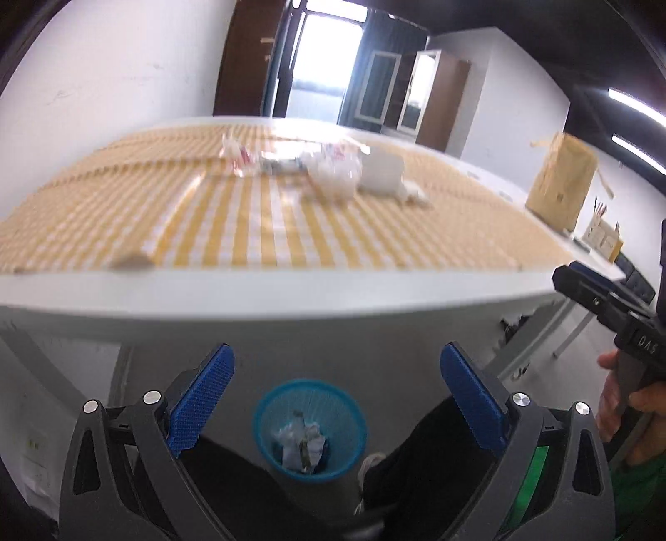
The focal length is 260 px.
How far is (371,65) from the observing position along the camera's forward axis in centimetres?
245.5

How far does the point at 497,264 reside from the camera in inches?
10.12

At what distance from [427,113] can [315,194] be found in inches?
102.31

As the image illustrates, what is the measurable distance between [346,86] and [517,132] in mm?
2241

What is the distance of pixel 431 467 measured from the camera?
283 millimetres

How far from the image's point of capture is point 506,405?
0.063m

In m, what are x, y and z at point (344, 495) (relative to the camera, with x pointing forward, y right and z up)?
(0.550, 0.025, -0.651)

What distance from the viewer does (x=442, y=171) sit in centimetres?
68.6

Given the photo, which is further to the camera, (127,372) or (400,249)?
(127,372)

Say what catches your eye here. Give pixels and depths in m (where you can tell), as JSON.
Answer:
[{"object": "yellow checked tablecloth", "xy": [250, 233], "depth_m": 0.196}, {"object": "white cup-like container", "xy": [381, 173], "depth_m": 0.328}, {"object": "blue mesh bin", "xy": [267, 433]}, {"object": "brown paper bag", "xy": [560, 183]}]

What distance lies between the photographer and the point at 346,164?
263 millimetres

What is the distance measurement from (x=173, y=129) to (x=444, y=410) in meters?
0.976

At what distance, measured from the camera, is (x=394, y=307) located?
0.163 meters

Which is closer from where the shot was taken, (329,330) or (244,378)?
(329,330)

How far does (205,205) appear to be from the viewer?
8.57 inches

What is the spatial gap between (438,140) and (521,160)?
1.144 metres

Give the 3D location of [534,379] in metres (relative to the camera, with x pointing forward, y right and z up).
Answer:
(1.043, 1.131, -0.588)

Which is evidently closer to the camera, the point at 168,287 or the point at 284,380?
the point at 168,287
